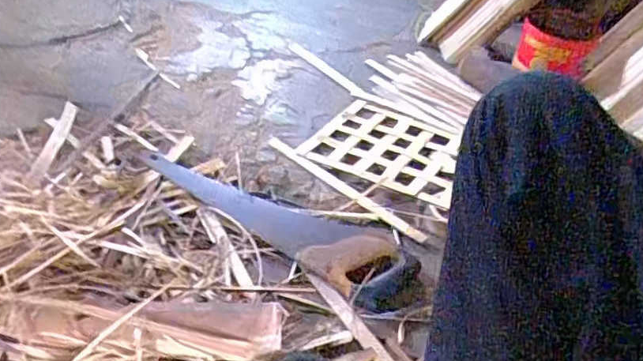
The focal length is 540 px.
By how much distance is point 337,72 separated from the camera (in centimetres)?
118.2

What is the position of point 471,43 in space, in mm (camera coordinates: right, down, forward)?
(318, -289, 1137)

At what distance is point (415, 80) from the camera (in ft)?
3.792

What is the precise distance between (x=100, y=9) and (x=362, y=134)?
29.36 inches

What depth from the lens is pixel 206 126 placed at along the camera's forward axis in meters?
1.006

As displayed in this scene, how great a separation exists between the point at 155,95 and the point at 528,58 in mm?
741

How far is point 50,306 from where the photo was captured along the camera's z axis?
23.90 inches

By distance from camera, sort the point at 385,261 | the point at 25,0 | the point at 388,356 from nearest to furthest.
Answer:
the point at 388,356 → the point at 385,261 → the point at 25,0

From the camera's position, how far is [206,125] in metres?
1.012

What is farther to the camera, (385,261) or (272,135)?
(272,135)

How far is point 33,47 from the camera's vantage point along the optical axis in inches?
46.25

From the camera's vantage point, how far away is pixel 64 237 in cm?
70.9

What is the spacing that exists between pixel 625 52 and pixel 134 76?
1.012 metres

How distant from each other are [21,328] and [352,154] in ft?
1.863

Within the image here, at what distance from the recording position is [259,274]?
0.763m

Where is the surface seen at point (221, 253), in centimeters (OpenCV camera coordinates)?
(-14.4, 10.6, 78.6)

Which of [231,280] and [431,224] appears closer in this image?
[231,280]

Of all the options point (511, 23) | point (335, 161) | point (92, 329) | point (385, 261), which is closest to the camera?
point (92, 329)

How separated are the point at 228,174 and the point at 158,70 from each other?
0.375 m

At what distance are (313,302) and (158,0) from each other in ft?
3.161

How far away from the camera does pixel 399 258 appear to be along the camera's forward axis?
0.781 m

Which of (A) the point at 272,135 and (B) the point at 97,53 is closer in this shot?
(A) the point at 272,135

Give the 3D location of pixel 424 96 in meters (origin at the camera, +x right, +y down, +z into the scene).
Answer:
(0.214, -0.174, 1.120)
